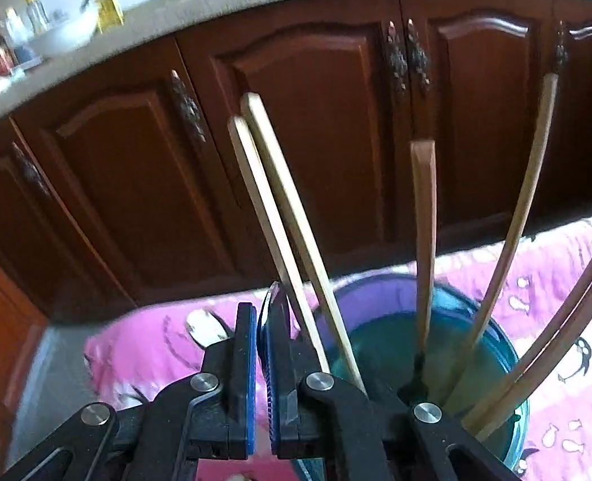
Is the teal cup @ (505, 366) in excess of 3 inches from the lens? Yes
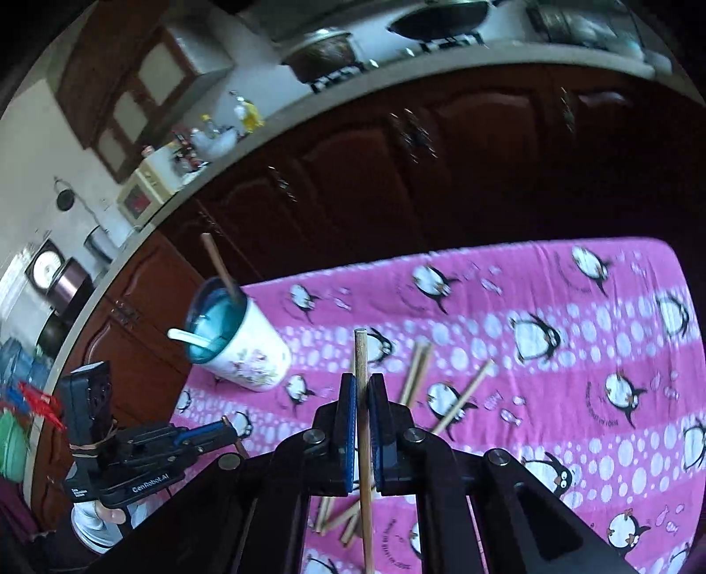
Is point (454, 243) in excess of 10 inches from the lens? Yes
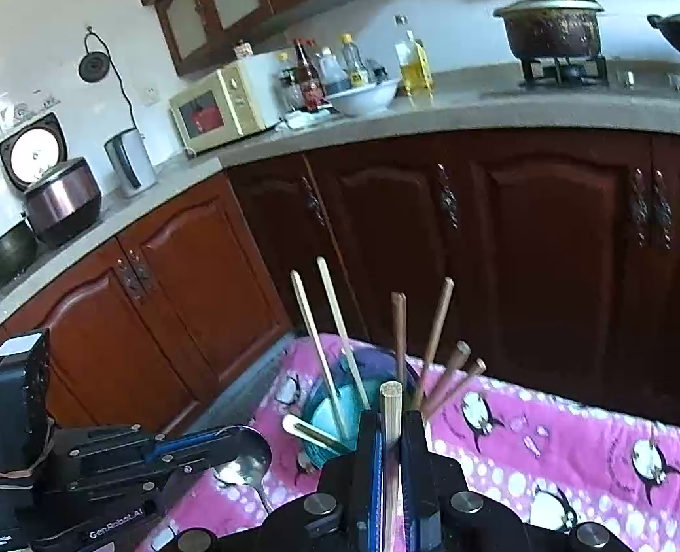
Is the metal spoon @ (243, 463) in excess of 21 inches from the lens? No
